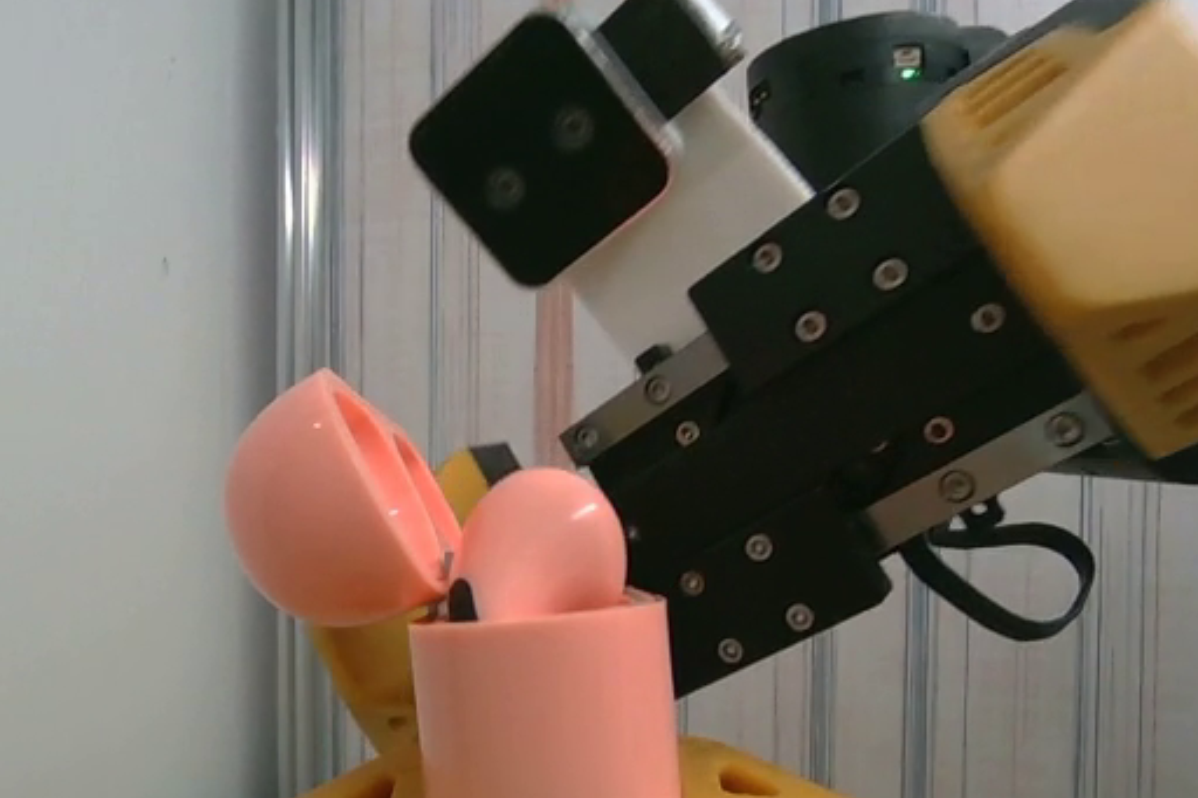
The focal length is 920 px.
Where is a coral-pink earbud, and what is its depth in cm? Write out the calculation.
Location: (544, 537)
Endpoints: (456, 553), (623, 531)
Span in the image = sqrt((623 - 456)^2 + (553 - 531)^2) = 168 px
Actual span: about 1.4 cm
Distance = focal length * actual span / span in the image = 920 * 1.4 / 168 = 7.7 cm
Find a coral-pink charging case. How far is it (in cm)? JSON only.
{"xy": [544, 712], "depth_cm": 6.9}
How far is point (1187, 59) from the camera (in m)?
0.09
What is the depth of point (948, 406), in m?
0.16
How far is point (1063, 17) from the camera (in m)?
0.12
